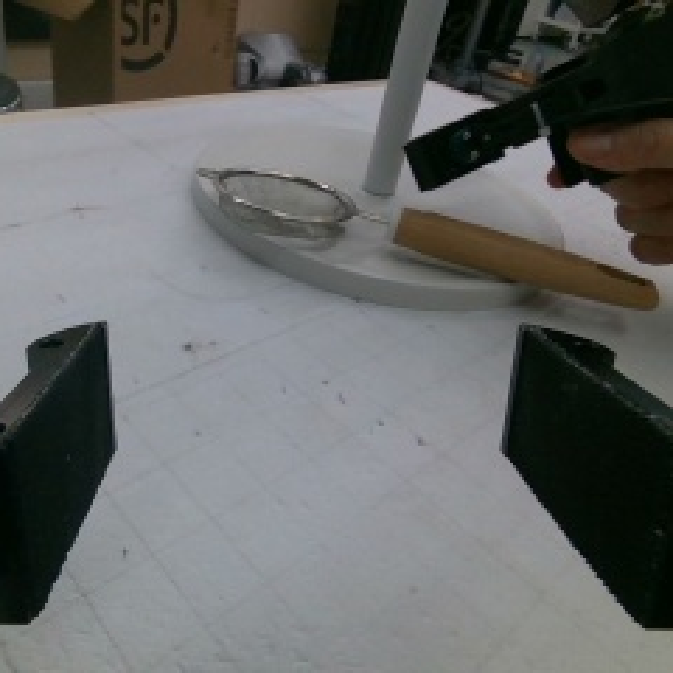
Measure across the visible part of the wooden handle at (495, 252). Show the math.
Real size ≈ 12.3 cm
Endpoints: (399, 225), (658, 299)
Size in pixels = sqrt((658 - 399)^2 + (299 - 225)^2) = 269 px
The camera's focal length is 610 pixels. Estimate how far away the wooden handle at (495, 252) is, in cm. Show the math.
Depth = focal length * real size / size in pixels = 610 * 12.3 / 269 = 27.9 cm
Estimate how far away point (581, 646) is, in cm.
15.6
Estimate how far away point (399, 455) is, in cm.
20.2
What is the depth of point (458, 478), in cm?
19.7
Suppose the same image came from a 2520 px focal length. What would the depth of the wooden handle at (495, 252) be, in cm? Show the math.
Depth = focal length * real size / size in pixels = 2520 * 12.3 / 269 = 115.2 cm
